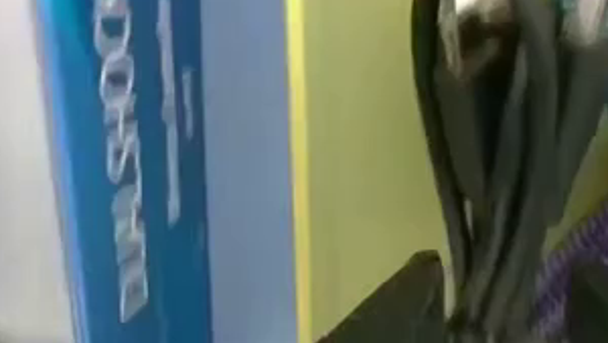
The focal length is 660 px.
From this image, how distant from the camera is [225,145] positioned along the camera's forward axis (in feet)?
0.558

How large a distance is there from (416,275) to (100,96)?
70mm

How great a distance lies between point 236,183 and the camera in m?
0.173

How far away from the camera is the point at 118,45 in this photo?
13.3cm

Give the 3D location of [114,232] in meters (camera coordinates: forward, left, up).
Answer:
(0.141, 0.036, -0.012)

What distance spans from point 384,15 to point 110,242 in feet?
0.242

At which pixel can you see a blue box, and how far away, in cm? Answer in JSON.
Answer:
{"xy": [140, 100], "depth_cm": 14.3}

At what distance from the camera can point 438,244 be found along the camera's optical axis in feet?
0.503

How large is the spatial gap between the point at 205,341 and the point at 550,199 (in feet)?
0.379

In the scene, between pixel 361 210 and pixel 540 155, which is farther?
pixel 361 210

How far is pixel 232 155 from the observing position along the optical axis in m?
0.170

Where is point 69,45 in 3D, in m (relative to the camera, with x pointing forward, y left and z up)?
(0.122, 0.039, 0.021)

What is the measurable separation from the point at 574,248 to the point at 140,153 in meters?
0.094

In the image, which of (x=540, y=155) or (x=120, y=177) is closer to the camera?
(x=540, y=155)

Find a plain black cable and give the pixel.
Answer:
[493,181]

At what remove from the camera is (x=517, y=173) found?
106 millimetres

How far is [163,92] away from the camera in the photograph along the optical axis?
14.9cm

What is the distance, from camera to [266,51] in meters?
0.160
